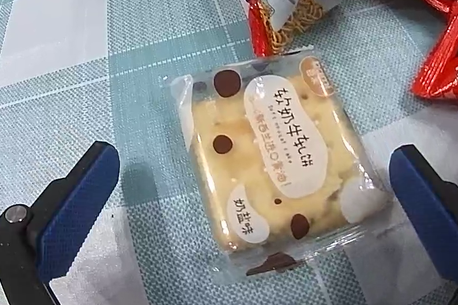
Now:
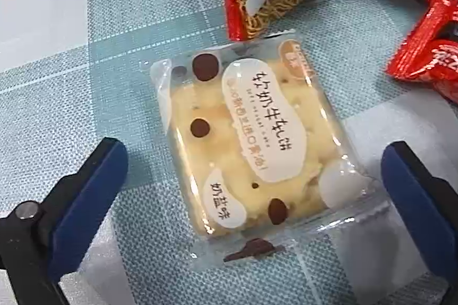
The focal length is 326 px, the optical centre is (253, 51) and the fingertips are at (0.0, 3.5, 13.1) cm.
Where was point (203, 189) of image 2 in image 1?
[226, 205]
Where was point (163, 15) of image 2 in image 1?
[184, 29]
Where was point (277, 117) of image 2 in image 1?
[299, 133]
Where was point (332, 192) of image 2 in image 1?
[352, 207]
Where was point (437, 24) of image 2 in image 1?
[457, 39]
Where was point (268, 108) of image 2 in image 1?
[290, 125]
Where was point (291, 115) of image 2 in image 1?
[313, 132]
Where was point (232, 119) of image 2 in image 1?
[254, 135]
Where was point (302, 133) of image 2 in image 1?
[323, 149]
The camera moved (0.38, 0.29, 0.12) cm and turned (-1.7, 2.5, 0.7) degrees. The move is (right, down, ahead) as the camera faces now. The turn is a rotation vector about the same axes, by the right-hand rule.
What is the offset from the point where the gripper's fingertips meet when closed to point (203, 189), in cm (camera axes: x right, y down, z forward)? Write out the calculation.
Same point in image 1: (226, 205)
Lens distortion: large, but it mostly cancels out here
Without the rotation = (226, 205) rotated by (1.7, -2.5, -0.7) degrees = (214, 194)
Shift in x = 214 - 203 = 11 px
Pixels from centre = 214 - 253 = -39 px
Depth = (focal length · move right - pixels from centre · move ahead) / shift = (326 · 0.38 - (-39) · 0.12) / 11 = (123.88 - (-4.68)) / 11 = 128.56 / 11 = 11.7 cm
Right of the camera ≈ -2.0 cm
Down from the camera ≈ 5.4 cm
Offset = (right, down, depth) - fingertips = (-2.0, 5.4, 11.7) - (0.0, 3.5, 13.1) = (-2.0, 1.9, -1.4) cm
Between the fingers? maybe
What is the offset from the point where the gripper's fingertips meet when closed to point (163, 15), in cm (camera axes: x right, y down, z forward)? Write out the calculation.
Same point in image 1: (184, 29)
Lens distortion: small
Without the rotation = (184, 29) rotated by (1.7, -2.5, -0.7) degrees = (168, 20)
Shift in x = 168 - 163 = 5 px, too small to triangulate
Depth by eye ≈ 19.2 cm
Right of the camera ≈ -5.5 cm
Down from the camera ≈ -2.2 cm
Offset = (right, down, depth) - fingertips = (-5.5, -2.2, 19.2) - (0.0, 3.5, 13.1) = (-5.5, -5.7, 6.1) cm
Between the fingers? no
